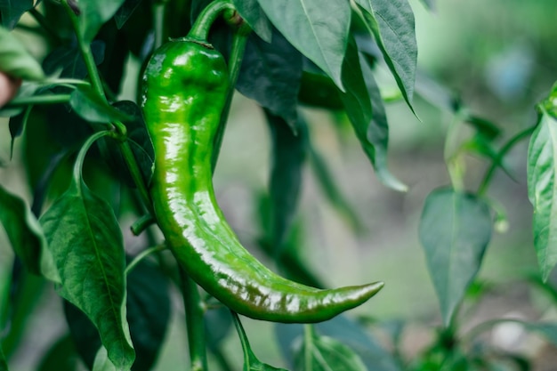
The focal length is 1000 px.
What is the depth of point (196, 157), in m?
0.45
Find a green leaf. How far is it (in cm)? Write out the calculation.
Pixel: (367, 116)
Endpoints: (349, 43), (390, 187)
Size in the image = sqrt((390 - 349)^2 + (187 - 43)^2) = 150 px
True size ≈ 7.1 cm
Depth = focal length * true size / size in the image = 1000 * 7.1 / 150 = 47.3 cm
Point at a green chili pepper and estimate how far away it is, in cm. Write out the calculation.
Pixel: (195, 202)
Endpoints: (152, 55), (275, 319)
Size in the image = sqrt((275 - 152)^2 + (319 - 55)^2) = 291 px
True size ≈ 12.9 cm
Depth = focal length * true size / size in the image = 1000 * 12.9 / 291 = 44.3 cm
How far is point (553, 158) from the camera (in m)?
0.47
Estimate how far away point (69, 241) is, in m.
0.42
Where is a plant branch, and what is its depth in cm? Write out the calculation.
Pixel: (232, 76)
Endpoints: (213, 169), (241, 30)
Size in the image = sqrt((241 - 213)^2 + (169 - 30)^2) = 142 px
True size ≈ 6.7 cm
Depth = focal length * true size / size in the image = 1000 * 6.7 / 142 = 47.2 cm
